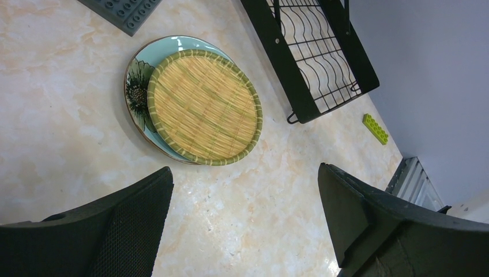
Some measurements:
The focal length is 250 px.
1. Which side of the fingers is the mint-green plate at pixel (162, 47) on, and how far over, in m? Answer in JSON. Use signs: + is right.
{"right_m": -0.124}
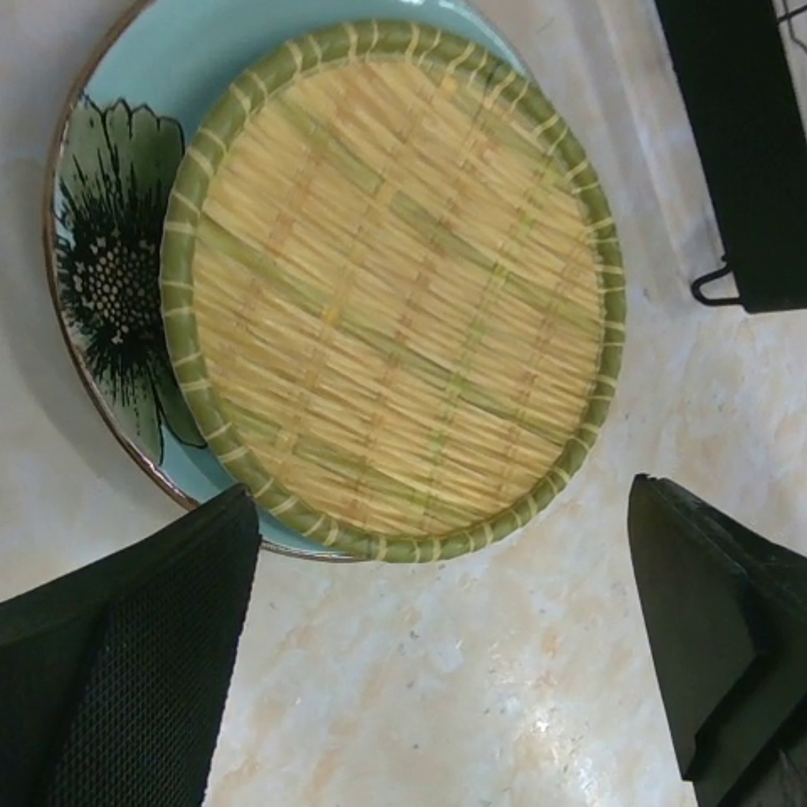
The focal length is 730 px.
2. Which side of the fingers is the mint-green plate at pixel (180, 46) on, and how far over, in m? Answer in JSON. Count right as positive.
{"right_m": -0.079}
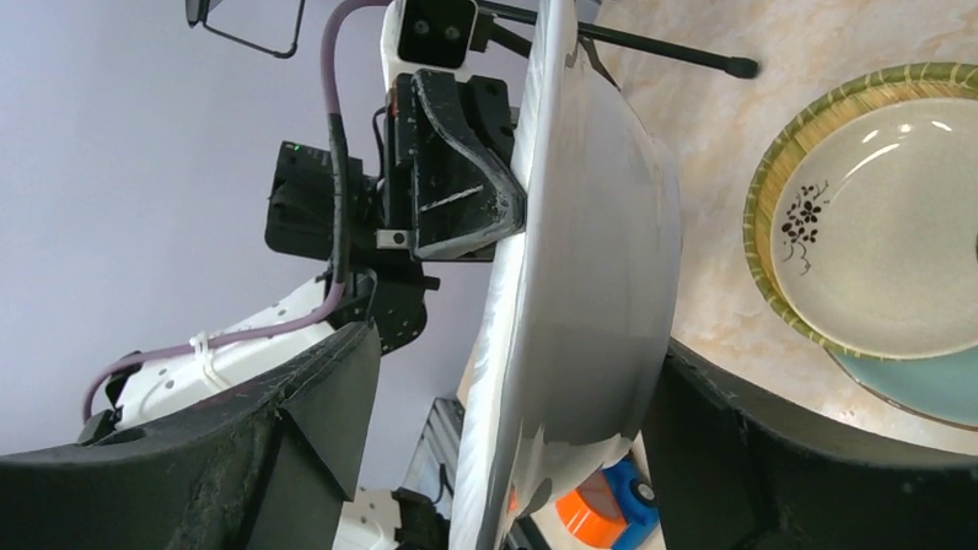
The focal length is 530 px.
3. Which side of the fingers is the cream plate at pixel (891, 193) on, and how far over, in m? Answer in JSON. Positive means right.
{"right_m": 0.236}
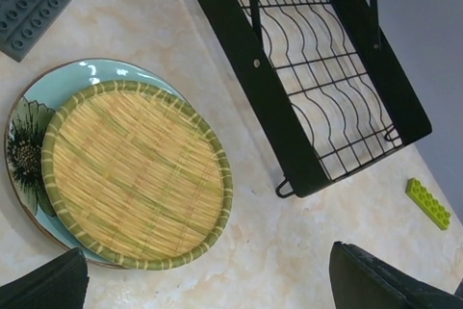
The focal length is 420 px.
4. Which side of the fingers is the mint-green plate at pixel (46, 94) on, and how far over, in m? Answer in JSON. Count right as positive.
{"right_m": -0.144}
